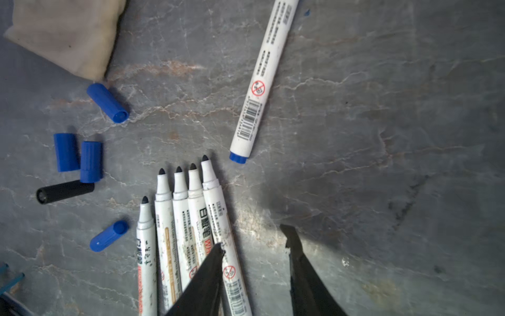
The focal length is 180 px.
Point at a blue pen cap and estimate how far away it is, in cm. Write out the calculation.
Position in the image: (65, 142)
Edge pixels: (64, 133), (69, 170)
Size in the image = √((69 - 64)² + (170 - 133)²) = 37 px
Actual size ≈ 3.3 cm
Depth = focal length · actual size / size in the image = 180 · 3.3 / 37 = 16.1 cm
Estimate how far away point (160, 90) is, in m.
0.144
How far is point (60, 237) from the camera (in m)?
0.191
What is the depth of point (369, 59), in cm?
10.4
